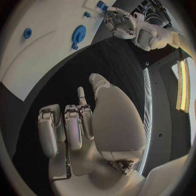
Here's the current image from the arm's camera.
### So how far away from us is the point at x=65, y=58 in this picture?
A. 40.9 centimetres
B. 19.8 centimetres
B.

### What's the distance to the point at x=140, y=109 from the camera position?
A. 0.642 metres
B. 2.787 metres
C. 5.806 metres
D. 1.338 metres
D.

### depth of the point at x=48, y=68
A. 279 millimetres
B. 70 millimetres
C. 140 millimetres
C.

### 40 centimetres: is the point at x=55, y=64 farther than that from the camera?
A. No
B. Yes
A.

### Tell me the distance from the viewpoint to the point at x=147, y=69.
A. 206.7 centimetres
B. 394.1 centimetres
A.

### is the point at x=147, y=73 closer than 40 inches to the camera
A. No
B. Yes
A.

